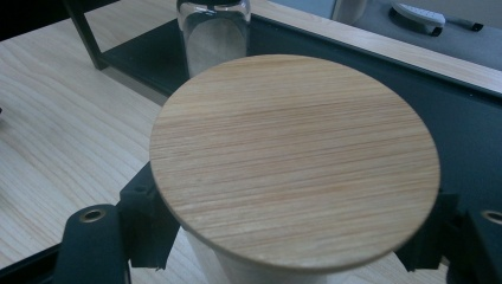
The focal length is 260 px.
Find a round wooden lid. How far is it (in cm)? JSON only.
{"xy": [293, 160], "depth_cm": 7.0}
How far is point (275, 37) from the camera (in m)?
0.316
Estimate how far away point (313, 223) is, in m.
0.058
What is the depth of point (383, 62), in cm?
28.4
